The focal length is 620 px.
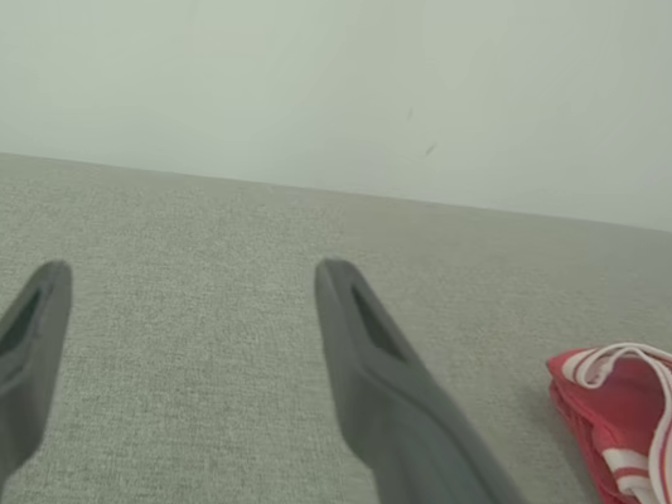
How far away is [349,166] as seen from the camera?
674mm

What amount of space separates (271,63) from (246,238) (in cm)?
28.8

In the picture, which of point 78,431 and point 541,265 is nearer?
point 78,431

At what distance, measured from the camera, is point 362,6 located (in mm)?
601

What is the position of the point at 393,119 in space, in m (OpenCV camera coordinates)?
(0.056, -0.138, 0.661)

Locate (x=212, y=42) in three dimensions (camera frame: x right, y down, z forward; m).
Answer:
(-0.118, -0.205, 0.581)

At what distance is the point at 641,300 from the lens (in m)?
0.431

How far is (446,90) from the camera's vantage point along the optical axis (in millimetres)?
659

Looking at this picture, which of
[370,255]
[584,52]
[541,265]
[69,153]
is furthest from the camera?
[584,52]

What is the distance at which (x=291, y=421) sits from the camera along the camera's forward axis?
25.3cm

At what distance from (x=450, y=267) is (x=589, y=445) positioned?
0.494 feet

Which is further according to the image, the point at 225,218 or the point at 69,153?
the point at 69,153

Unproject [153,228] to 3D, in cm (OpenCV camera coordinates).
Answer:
(-11.1, -1.5, 36.2)

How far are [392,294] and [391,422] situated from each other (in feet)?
0.912

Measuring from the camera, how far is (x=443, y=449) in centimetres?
7.4

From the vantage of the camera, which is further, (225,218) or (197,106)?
(197,106)

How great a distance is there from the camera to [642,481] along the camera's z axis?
0.250 meters

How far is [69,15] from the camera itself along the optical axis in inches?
21.17

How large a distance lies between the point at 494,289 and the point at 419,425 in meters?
0.328

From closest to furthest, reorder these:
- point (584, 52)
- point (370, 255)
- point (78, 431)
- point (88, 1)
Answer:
1. point (78, 431)
2. point (370, 255)
3. point (88, 1)
4. point (584, 52)

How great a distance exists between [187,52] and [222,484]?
46.9 centimetres

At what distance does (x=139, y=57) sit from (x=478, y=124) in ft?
1.164

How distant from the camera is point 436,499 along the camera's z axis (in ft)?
0.230
